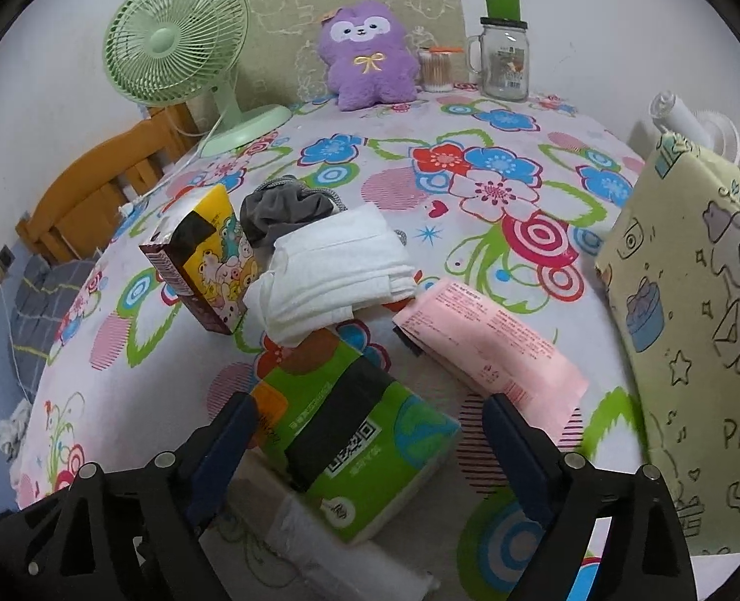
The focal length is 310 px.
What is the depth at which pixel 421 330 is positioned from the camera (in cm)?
13.8

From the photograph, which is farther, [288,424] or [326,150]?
[326,150]

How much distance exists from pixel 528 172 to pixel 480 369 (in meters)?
0.197

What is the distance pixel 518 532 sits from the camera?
8.2 centimetres

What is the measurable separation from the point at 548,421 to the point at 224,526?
15.0cm

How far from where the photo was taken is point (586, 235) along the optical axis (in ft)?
0.554

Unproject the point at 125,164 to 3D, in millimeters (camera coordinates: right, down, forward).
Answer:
(-579, -332, 502)

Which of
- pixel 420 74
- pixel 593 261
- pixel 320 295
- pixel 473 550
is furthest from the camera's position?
pixel 420 74

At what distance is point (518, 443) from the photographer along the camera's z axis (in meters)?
0.076

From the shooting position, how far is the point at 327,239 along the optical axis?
0.152 metres

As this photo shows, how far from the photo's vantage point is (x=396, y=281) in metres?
0.136

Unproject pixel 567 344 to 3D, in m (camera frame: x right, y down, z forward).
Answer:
(0.098, 0.021, 0.127)

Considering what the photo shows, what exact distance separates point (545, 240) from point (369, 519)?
18.1 cm

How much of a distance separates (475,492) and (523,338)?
2.77 inches

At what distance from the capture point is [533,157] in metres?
0.239

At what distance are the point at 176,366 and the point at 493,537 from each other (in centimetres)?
19.0

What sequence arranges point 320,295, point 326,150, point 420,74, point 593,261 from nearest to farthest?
point 320,295 < point 593,261 < point 326,150 < point 420,74

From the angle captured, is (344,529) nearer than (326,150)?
Yes

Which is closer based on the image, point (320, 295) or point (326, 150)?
point (320, 295)

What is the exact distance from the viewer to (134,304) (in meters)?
0.206

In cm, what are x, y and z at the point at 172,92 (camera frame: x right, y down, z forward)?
(-26.5, -28.5, 27.6)

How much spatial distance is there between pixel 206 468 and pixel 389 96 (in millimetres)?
470

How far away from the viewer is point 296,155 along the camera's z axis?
312mm
